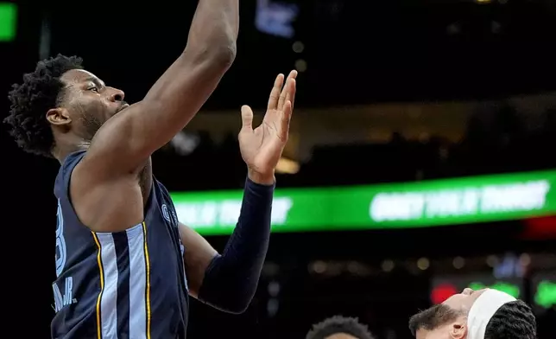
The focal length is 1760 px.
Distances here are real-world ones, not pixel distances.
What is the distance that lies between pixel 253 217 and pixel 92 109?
24.8 inches

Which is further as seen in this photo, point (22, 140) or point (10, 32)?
point (10, 32)

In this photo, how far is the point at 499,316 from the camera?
5.82m

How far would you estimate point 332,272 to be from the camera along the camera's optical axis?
25781 millimetres

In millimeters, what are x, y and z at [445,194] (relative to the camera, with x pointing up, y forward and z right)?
(-334, 23891, 2278)

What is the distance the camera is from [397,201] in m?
24.4

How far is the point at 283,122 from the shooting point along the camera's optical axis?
568cm

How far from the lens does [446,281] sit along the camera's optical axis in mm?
25094

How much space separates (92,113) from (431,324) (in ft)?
4.97

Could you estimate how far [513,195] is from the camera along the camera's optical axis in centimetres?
2323

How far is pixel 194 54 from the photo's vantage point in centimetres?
488

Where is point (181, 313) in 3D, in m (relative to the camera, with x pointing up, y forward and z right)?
(-0.41, 5.06, -0.28)

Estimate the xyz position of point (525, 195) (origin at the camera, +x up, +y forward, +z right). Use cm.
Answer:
(-34, 2305, 324)

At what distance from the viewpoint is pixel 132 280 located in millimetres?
4895

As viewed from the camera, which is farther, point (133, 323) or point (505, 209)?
point (505, 209)

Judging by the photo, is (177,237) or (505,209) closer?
(177,237)

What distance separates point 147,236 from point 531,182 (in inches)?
719

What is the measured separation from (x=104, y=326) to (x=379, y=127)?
21247mm

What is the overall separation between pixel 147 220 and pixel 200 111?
849 inches

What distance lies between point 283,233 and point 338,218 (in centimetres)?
86

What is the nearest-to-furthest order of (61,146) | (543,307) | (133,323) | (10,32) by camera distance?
(133,323) < (61,146) < (10,32) < (543,307)

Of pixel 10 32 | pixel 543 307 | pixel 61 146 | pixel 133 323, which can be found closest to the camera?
pixel 133 323

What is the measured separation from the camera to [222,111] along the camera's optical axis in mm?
26328
